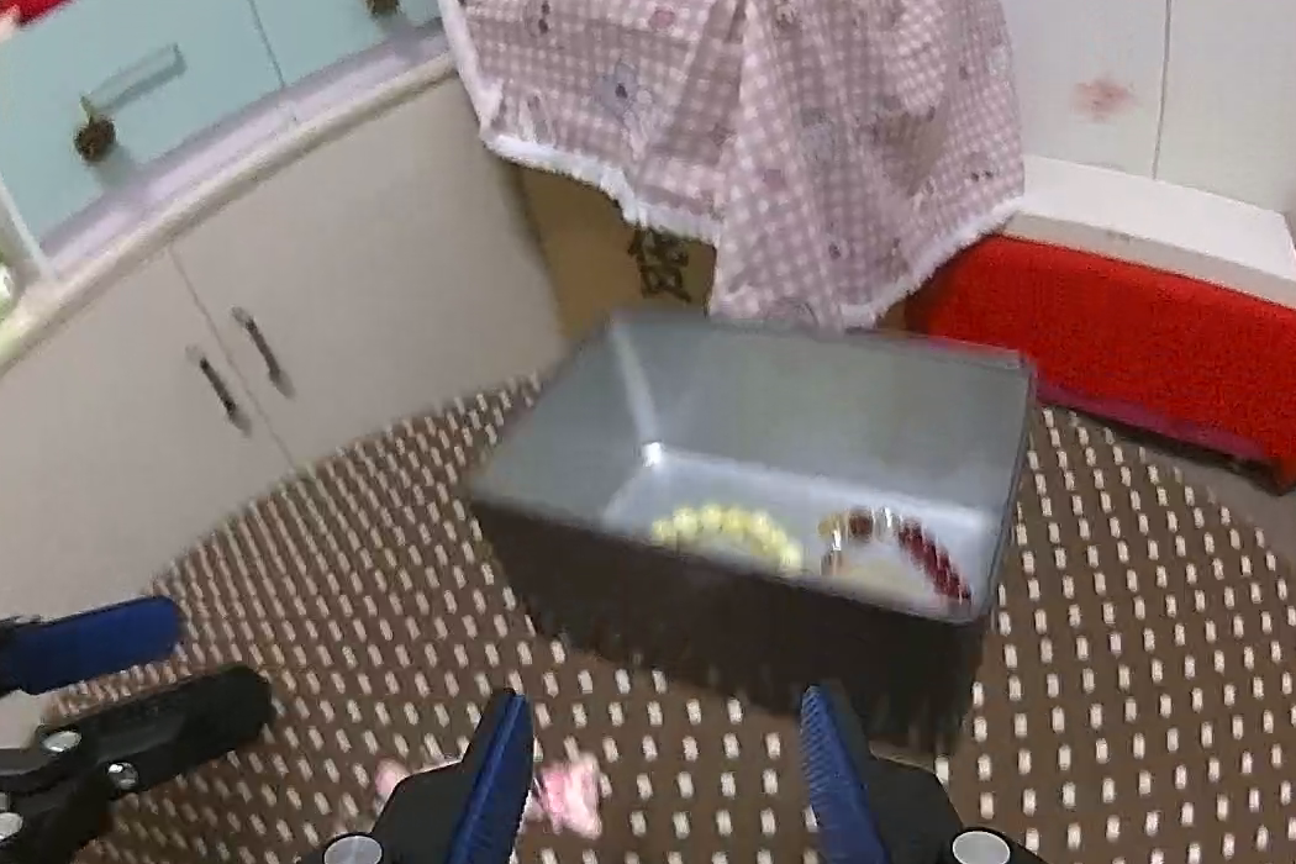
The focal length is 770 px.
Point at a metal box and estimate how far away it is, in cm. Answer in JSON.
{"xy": [668, 411], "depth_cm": 28.0}
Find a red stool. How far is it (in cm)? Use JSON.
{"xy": [1189, 361], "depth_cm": 97.2}
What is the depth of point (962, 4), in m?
0.880
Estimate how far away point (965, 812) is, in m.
0.182
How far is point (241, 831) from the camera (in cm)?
21.7
